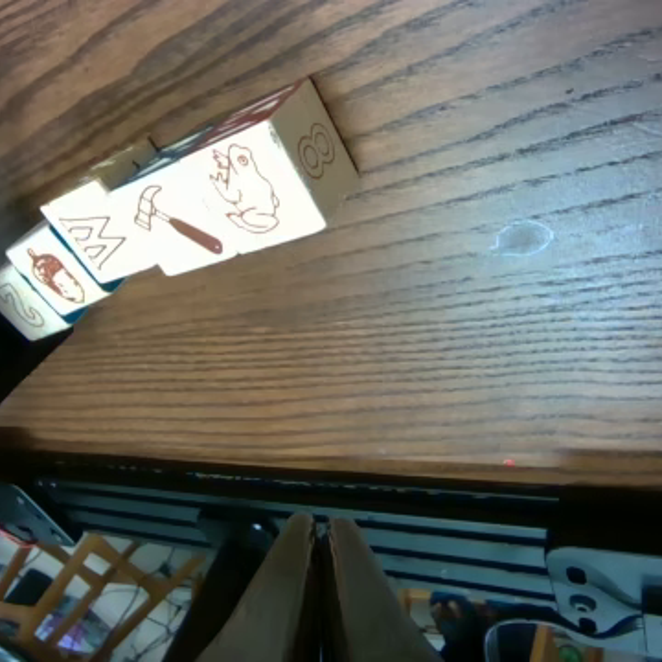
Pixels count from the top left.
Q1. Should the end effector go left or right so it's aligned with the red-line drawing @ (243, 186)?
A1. Left

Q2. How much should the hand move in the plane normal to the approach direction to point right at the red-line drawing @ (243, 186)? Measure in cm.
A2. 1.9 cm left / 4.1 cm up

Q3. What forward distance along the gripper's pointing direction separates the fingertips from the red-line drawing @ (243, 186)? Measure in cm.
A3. 7.9 cm

